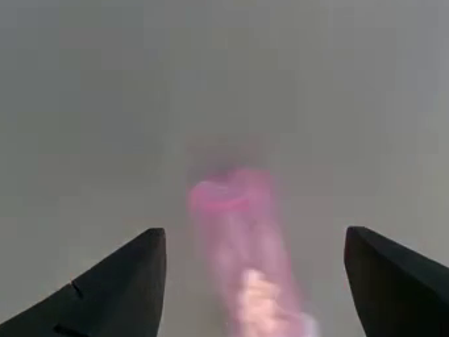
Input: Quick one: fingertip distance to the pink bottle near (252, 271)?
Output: 2.4 cm
